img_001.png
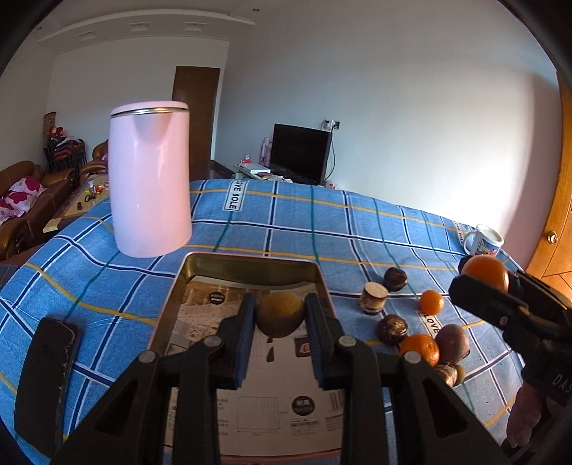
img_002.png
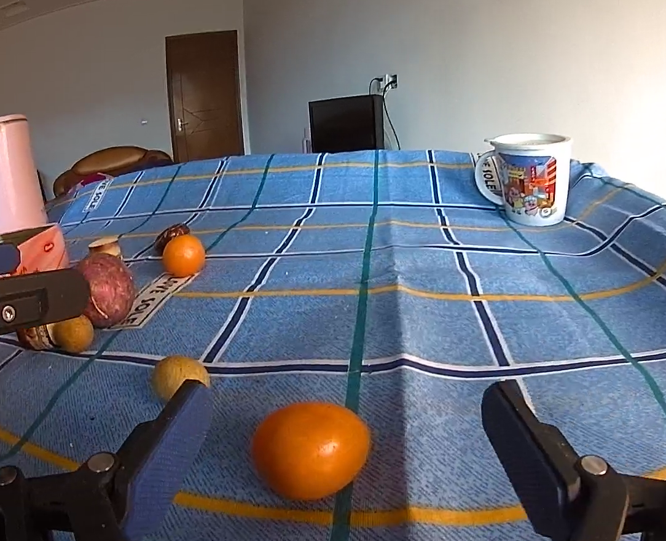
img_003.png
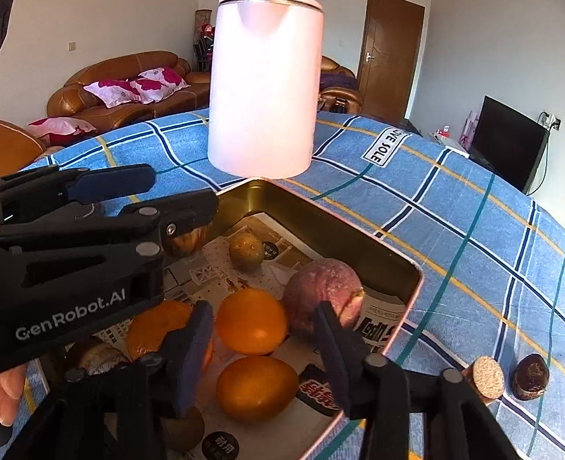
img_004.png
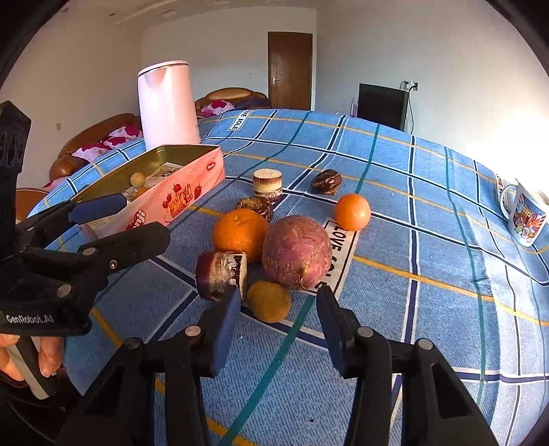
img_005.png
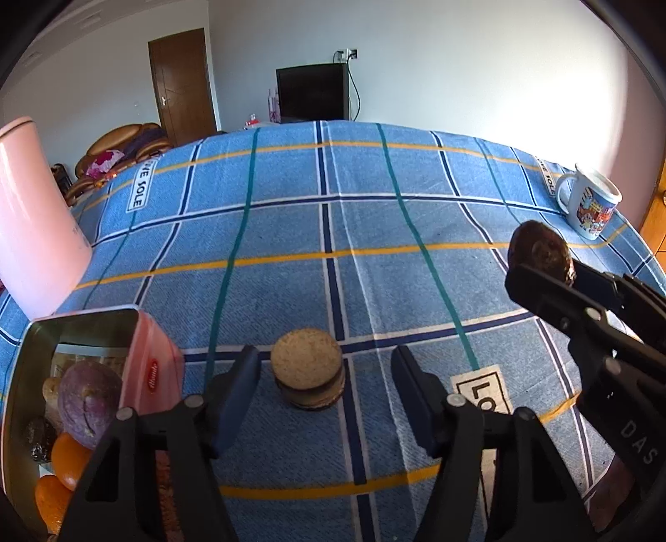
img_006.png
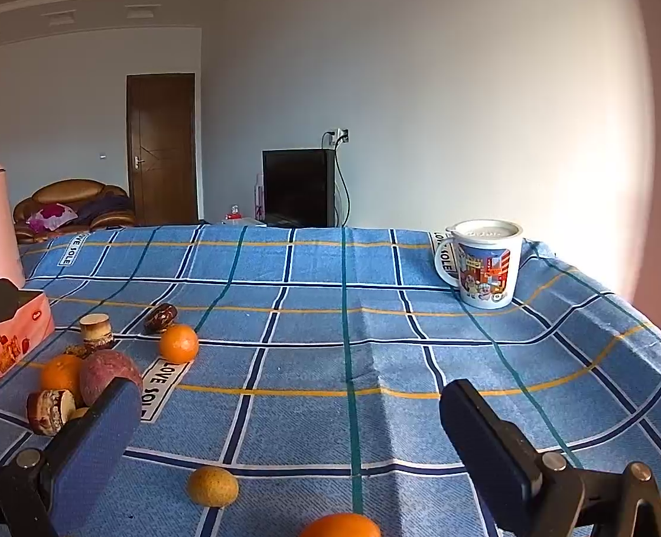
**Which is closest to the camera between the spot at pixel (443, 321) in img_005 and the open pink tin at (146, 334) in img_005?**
The open pink tin at (146, 334) in img_005.

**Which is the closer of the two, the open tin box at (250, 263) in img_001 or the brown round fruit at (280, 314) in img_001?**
The brown round fruit.

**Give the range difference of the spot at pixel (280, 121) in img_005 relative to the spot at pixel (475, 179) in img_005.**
1478 millimetres.

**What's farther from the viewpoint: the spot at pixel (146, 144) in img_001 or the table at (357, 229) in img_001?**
The table at (357, 229) in img_001.

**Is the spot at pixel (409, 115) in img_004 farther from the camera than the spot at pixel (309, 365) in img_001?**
Yes.

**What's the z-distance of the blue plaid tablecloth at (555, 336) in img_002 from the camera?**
189 millimetres.

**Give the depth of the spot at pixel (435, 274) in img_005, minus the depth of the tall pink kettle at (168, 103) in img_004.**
-147 millimetres.

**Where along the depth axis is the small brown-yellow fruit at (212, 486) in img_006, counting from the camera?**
157 millimetres.

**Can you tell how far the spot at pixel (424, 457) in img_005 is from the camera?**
96 millimetres.

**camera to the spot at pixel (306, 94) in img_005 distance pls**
1347 millimetres.

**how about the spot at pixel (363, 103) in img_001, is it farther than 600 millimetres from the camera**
Yes.

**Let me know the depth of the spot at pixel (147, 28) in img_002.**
3311 millimetres.

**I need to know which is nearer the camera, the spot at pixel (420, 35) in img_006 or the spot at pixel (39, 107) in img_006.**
The spot at pixel (420, 35) in img_006.

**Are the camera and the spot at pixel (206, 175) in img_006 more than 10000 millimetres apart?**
No.

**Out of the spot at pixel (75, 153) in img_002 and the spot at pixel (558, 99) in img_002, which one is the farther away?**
The spot at pixel (75, 153) in img_002.

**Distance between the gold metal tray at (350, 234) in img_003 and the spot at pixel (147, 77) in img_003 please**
2832 millimetres.

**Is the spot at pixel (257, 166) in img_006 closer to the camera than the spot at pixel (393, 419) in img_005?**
No.

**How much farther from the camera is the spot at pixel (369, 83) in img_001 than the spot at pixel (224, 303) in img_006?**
782 millimetres.

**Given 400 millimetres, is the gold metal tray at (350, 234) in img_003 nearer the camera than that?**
Yes.

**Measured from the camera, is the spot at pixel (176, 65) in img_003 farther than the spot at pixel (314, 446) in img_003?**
Yes.

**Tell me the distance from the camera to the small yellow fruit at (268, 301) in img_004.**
121 millimetres.

